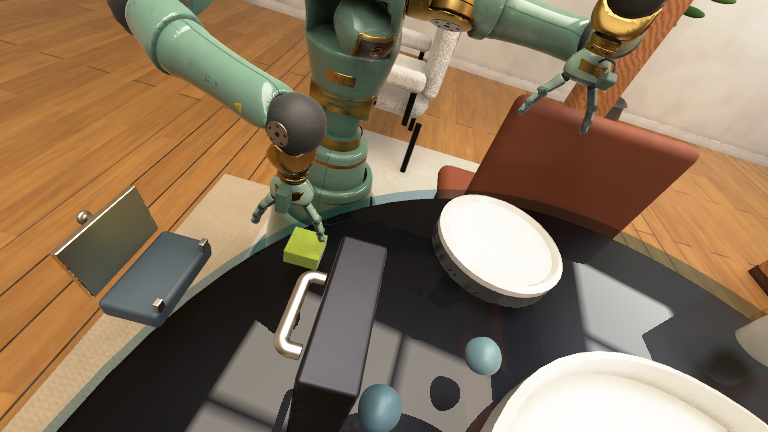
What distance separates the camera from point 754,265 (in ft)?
7.542

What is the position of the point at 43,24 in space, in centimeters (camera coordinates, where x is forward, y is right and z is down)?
(226.0, -229.2, -128.9)

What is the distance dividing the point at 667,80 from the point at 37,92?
5147 millimetres

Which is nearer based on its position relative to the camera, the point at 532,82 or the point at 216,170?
the point at 216,170

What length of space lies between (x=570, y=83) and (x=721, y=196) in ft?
5.695

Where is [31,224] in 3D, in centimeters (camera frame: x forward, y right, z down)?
(125.0, -131.3, 3.2)

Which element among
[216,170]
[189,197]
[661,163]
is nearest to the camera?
[661,163]

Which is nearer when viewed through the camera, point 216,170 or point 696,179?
point 216,170

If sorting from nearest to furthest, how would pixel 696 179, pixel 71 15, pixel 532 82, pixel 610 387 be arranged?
pixel 610 387 → pixel 71 15 → pixel 696 179 → pixel 532 82

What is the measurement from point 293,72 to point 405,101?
135.8 centimetres

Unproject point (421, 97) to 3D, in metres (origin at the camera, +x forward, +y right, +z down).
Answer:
(1.740, 0.194, -0.614)

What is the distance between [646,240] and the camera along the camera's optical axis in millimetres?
2191

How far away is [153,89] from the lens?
2042 millimetres

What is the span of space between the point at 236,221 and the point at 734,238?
134.62 inches

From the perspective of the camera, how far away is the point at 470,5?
0.545 m

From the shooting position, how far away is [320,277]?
1.004 ft

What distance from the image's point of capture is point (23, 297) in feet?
3.518

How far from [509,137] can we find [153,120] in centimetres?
192.3

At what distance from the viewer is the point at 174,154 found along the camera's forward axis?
1.692 meters

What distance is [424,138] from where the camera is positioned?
2428 mm

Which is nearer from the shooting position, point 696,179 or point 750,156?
point 696,179

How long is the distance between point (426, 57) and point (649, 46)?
80.75 inches

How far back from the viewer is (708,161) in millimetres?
3563
